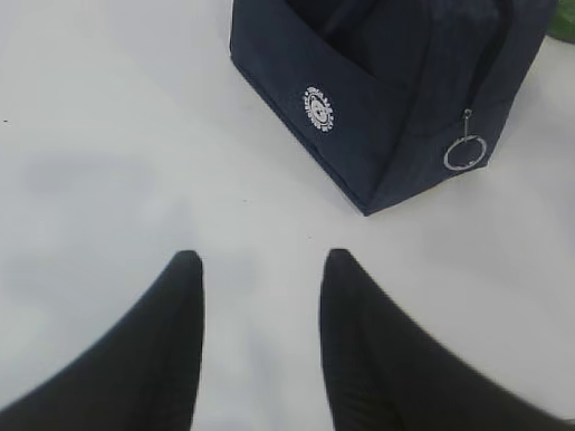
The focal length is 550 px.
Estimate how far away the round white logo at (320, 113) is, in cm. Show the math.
True span ≈ 3.5 cm
Endpoints: (309, 87), (328, 132)
Span in pixels = √((328 - 309)² + (132 - 87)²) = 49 px
Distance = focal length · true span / span in pixels = 550 · 3.5 / 49 = 39.3 cm
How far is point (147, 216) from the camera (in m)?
0.40
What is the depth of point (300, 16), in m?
0.37
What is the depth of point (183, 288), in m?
0.10
